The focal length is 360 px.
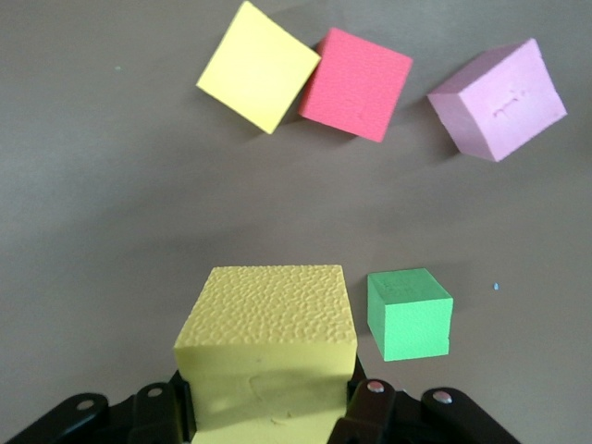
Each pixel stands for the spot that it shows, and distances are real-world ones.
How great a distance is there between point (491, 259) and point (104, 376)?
428 millimetres

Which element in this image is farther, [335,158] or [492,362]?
[492,362]

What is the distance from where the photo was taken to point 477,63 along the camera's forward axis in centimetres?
28.4

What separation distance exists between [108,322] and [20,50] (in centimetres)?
25.3

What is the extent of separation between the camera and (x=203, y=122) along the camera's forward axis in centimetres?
30.5

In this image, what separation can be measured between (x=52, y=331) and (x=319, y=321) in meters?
0.36

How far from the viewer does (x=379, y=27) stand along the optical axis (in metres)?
0.29

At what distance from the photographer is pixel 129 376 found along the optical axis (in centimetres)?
38.5

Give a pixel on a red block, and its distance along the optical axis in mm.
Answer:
(355,85), 246 mm

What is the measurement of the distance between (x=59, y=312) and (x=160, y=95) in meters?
0.24

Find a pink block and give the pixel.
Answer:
(498, 99)

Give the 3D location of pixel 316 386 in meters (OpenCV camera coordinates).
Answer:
(0.006, 0.053, 0.117)

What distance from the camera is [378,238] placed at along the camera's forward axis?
0.35m

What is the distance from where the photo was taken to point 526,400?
42.9cm

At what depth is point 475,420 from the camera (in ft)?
0.31

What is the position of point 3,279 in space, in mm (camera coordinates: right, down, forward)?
(-284, 54, 342)

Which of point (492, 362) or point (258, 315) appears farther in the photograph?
point (492, 362)

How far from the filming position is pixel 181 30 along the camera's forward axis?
0.28 meters

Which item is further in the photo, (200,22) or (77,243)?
(77,243)
